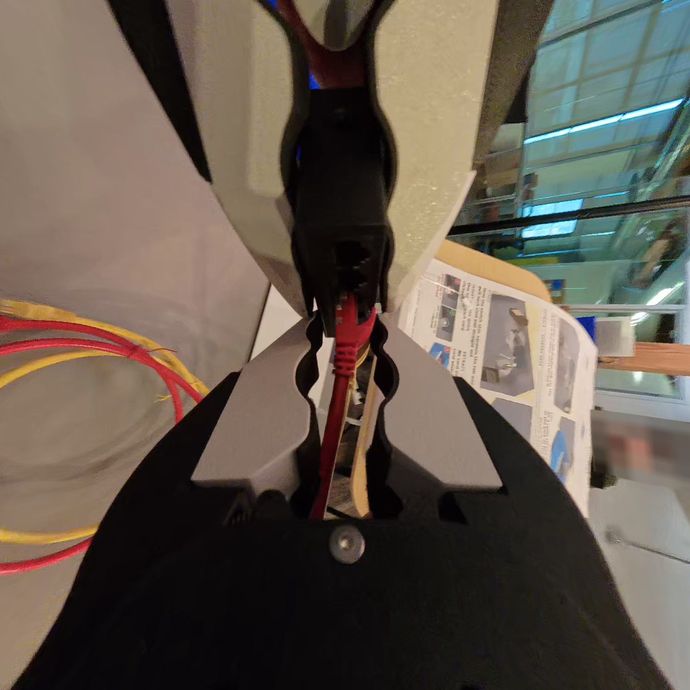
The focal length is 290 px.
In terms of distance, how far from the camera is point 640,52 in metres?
3.93

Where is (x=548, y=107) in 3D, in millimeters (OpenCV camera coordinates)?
(3368, -3934, 4798)

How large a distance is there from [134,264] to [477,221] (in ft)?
17.22

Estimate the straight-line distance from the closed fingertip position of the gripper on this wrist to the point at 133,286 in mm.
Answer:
209

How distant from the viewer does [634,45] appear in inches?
152.37

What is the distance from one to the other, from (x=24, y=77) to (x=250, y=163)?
0.798 ft

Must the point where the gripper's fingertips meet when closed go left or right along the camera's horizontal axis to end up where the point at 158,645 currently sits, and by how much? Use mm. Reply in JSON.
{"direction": "left", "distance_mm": 26}

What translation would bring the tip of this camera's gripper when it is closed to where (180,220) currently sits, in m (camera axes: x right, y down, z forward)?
(-0.159, -0.105, 0.125)

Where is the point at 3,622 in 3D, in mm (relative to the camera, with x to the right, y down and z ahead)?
(-232, 189, 197)

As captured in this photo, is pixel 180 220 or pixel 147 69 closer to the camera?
pixel 147 69

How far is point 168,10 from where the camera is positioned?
0.208 feet

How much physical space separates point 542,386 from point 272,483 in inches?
16.14

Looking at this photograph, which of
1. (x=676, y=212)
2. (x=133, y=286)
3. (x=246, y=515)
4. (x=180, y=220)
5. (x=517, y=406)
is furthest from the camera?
(x=676, y=212)

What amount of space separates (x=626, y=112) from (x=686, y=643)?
22.837 feet

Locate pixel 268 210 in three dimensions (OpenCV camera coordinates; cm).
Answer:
(-2.3, -4.1, 8.8)

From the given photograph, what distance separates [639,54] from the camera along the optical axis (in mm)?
3943

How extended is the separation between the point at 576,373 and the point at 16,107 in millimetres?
631

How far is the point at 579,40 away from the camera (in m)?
3.94

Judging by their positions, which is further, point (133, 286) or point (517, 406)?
point (517, 406)

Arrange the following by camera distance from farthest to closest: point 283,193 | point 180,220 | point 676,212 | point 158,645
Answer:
point 676,212
point 180,220
point 283,193
point 158,645

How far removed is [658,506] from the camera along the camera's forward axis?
308.1cm

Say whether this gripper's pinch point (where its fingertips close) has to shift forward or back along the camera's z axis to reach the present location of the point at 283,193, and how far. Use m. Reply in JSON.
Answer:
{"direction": "back", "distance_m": 0.068}

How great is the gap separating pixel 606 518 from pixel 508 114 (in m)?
4.30

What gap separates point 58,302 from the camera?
209 mm

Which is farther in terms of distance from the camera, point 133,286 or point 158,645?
point 133,286

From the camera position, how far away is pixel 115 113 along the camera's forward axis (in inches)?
9.01

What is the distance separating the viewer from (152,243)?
258 mm
